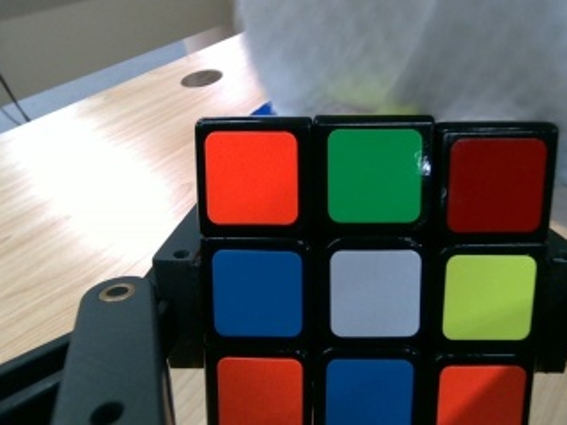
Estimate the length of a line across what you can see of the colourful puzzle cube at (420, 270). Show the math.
Real size ~ 6.3 cm
Edges: (202, 270), (546, 270)
Size in pixels = 546 - 202 = 344 px
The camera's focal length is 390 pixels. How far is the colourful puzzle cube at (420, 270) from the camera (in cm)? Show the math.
Depth = focal length * real size / size in pixels = 390 * 6.3 / 344 = 7.1 cm
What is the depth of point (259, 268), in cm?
7.1
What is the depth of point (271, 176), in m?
0.069
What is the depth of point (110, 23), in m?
1.400
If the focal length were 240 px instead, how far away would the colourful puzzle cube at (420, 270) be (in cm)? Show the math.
Depth = focal length * real size / size in pixels = 240 * 6.3 / 344 = 4.4 cm
